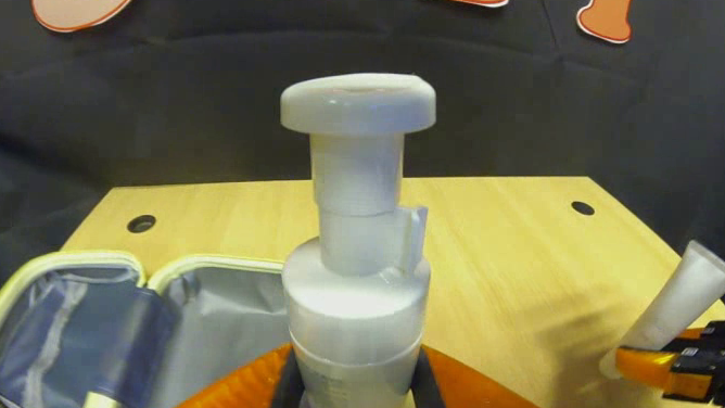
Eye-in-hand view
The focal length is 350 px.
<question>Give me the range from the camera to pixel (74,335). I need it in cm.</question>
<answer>Somewhere near 28.2 cm.</answer>
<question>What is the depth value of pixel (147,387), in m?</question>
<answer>Looks like 0.257 m.</answer>
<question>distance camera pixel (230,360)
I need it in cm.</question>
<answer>That's 33.1 cm.</answer>
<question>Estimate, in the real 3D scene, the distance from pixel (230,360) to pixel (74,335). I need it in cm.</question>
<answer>Around 20.8 cm, point to point.</answer>
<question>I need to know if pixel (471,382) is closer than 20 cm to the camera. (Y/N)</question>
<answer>Y.</answer>
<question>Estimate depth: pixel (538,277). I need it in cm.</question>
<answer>42.3 cm, roughly.</answer>
